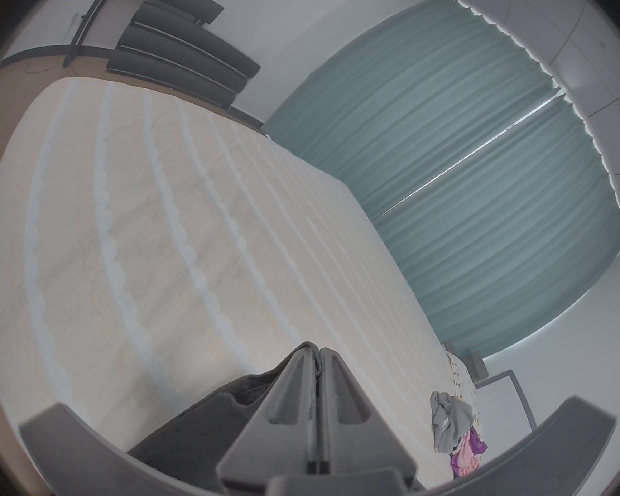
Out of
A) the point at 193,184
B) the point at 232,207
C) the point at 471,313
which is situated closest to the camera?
the point at 193,184

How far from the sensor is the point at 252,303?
214mm

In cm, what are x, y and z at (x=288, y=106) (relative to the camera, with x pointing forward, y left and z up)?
(177.8, 25.0, 157.2)

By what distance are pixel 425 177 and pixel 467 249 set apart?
68.7cm

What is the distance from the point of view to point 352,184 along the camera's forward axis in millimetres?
1579

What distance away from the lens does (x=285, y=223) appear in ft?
1.210

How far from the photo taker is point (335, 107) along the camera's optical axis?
1.533 metres

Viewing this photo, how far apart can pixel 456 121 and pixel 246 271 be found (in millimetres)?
1832

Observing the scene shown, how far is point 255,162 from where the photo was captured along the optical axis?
0.422 m

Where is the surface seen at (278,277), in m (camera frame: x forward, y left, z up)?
(0.272, 0.047, -0.043)

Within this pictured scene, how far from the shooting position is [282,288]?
26.6cm

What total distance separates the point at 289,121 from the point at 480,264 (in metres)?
2.299

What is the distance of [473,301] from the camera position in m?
1.225

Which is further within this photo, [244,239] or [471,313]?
[471,313]

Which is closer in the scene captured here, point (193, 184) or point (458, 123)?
point (193, 184)

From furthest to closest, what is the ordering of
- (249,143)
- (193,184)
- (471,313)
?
(471,313) → (249,143) → (193,184)

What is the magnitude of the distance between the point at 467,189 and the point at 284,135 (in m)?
1.835

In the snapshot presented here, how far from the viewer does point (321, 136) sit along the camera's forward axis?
1.662m

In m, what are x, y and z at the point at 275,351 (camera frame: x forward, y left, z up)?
(0.198, 0.041, -0.121)

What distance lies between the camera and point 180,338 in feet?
0.439

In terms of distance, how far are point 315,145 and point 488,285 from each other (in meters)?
2.040

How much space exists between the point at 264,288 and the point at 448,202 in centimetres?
158.3

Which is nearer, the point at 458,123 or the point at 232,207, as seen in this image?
the point at 232,207
